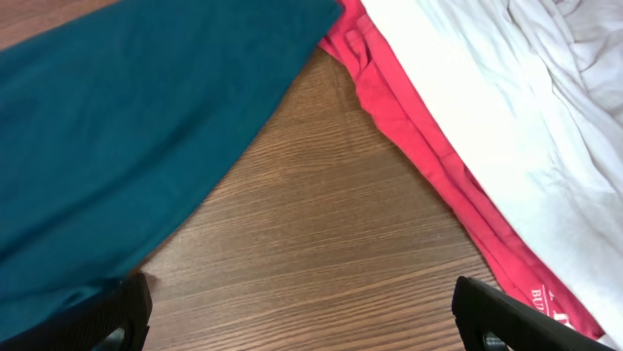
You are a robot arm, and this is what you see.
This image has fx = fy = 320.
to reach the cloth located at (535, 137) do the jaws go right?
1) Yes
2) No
1
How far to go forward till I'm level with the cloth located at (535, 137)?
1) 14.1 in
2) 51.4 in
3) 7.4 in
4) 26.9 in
3
